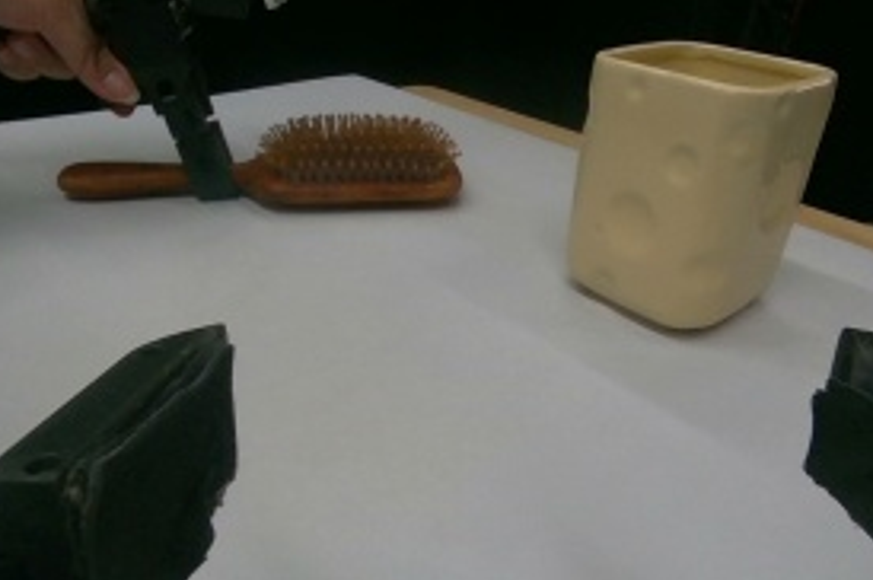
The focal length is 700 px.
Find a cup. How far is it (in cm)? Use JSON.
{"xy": [696, 183], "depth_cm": 27.4}
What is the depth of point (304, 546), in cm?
20.5
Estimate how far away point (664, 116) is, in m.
0.273
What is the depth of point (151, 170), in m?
0.412
